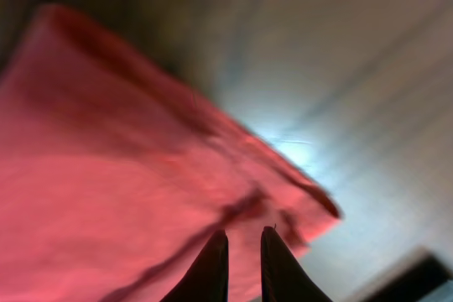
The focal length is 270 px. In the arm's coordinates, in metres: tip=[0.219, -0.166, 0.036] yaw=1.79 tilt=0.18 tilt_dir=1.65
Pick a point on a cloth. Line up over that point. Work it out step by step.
Cloth: at (121, 169)
Going straight down, the gripper lands at: (225, 176)
Offset right in the image ≈ -0.049 m
Offset up in the image ≈ 0.009 m
Image right, in the arm's axes = (cos(yaw), sin(yaw)) = (cos(1.79), sin(1.79)) = (-0.217, 0.976)
Image up, in the arm's axes = (-sin(yaw), cos(yaw)) = (-0.976, -0.217)
Move = offset right × image right + offset up × image up = -0.049 × (-0.217, 0.976) + 0.009 × (-0.976, -0.217) = (0.002, -0.050) m
Target = tip + move = (0.219, -0.166) + (0.002, -0.050) = (0.221, -0.216) m
Distance to move = √(0.002² + (-0.050)²) = 0.050 m
Lined up before moving (within 0.02 m)? 0.050 ≥ 0.02, so no
